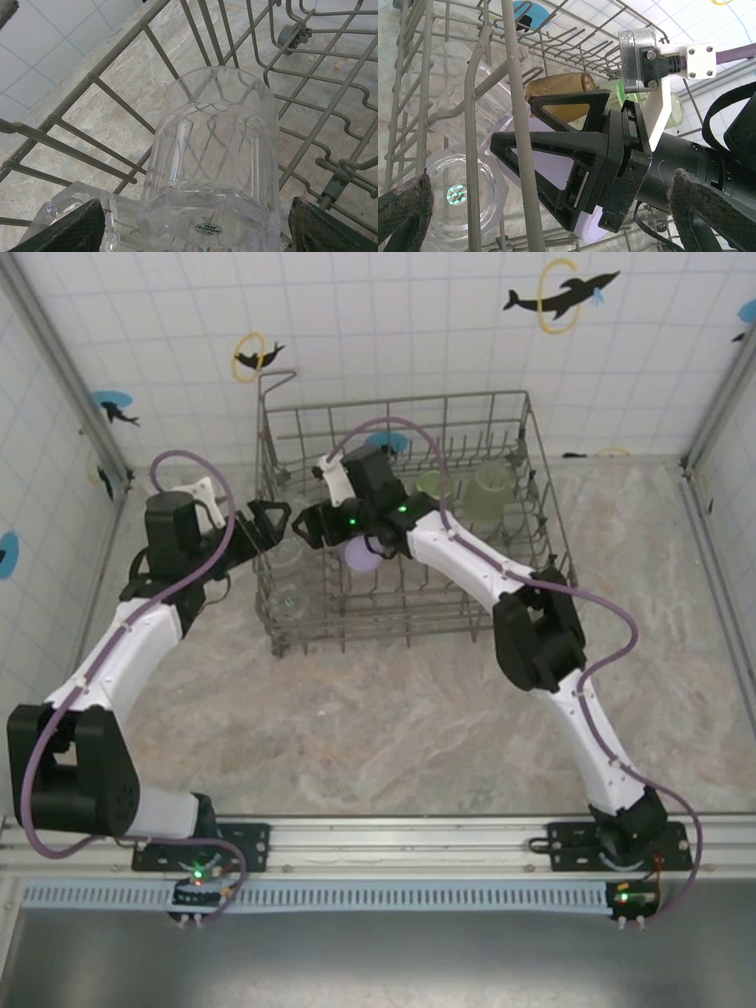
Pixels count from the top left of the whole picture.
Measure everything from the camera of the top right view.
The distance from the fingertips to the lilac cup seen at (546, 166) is 10.7 cm.
